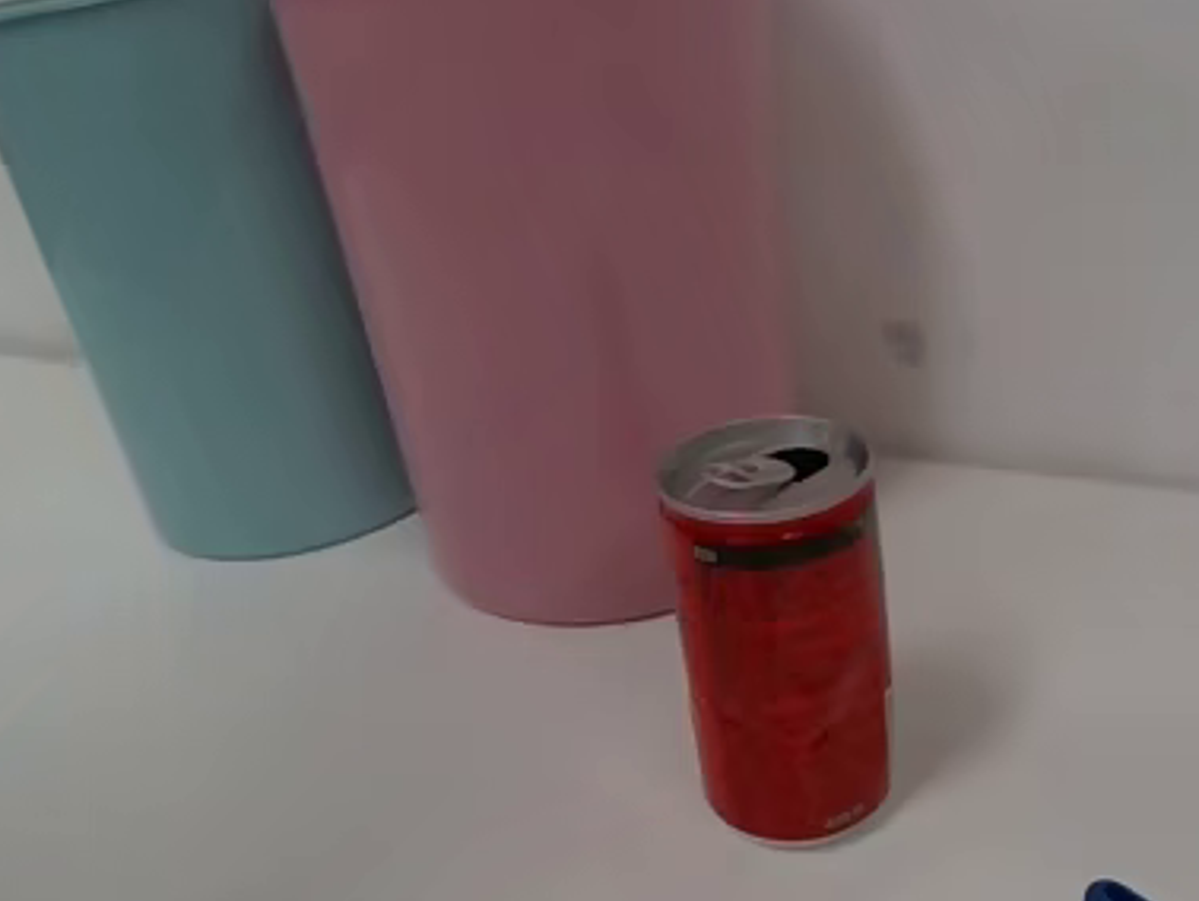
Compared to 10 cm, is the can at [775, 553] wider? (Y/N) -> N.
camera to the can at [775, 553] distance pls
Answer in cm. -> 28.6 cm.
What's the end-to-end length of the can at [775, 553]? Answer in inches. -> 4.3 in.
